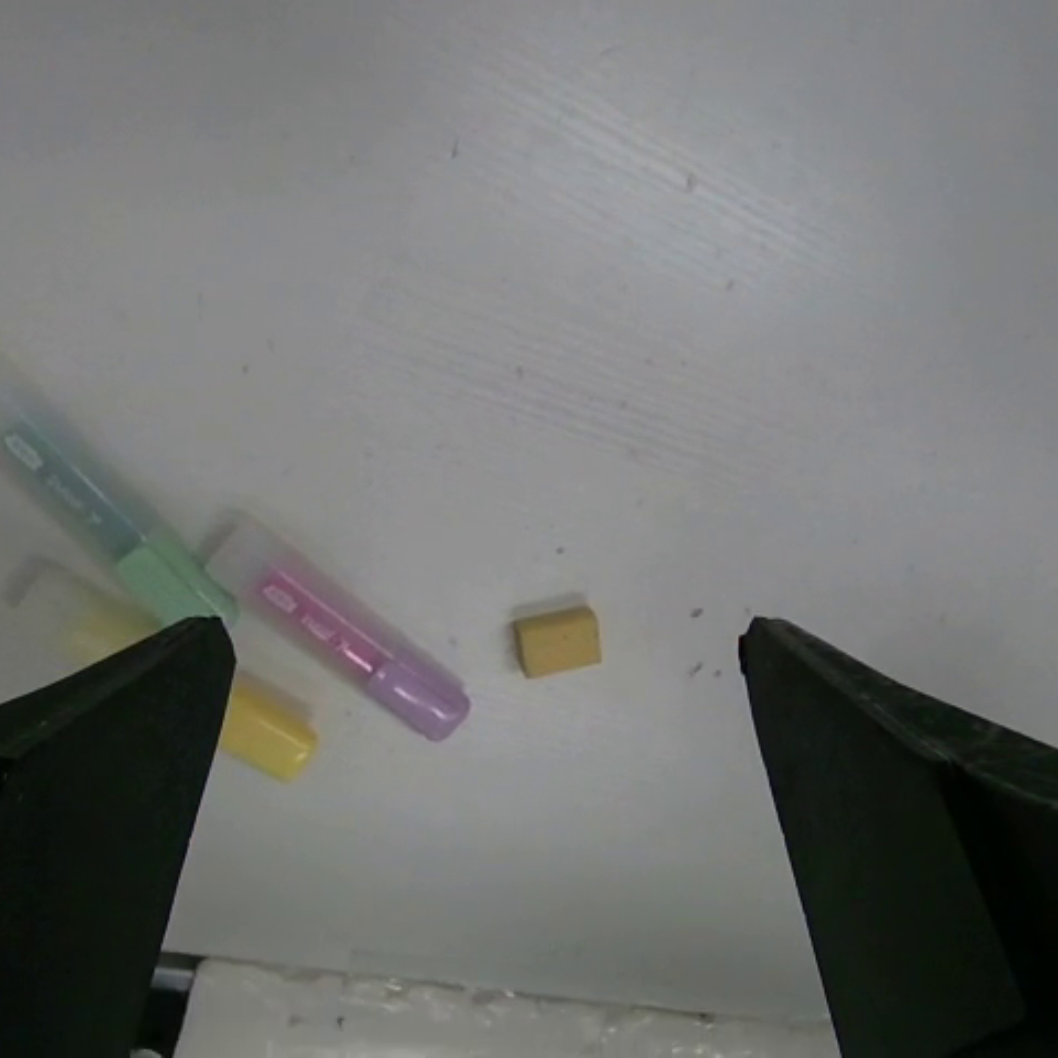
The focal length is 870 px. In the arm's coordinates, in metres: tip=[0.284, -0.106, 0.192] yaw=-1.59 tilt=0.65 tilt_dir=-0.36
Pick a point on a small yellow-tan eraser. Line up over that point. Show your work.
Small yellow-tan eraser: pixel (560, 640)
Spot straight below the gripper: (382, 454)
Error right in the picture ≈ 0.067 m
Error up in the picture ≈ -0.079 m
Picture right, in the arm's axes = (cos(yaw), sin(yaw)) = (cos(-1.59), sin(-1.59)) = (-0.019, -1.000)
Picture up, in the arm's axes = (-sin(yaw), cos(yaw)) = (1.000, -0.019)
Move = error right × picture right + error up × picture up = 0.067 × (-0.019, -1.000) + (-0.079) × (1.000, -0.019) = (-0.080, -0.065) m
New position = tip + move = (0.284, -0.106) + (-0.080, -0.065) = (0.204, -0.171) m
Length of the move = √((-0.080)² + (-0.065)²) = 0.103 m
Lined up to begin with (within 0.02 m)? 0.103 ≥ 0.02, so no
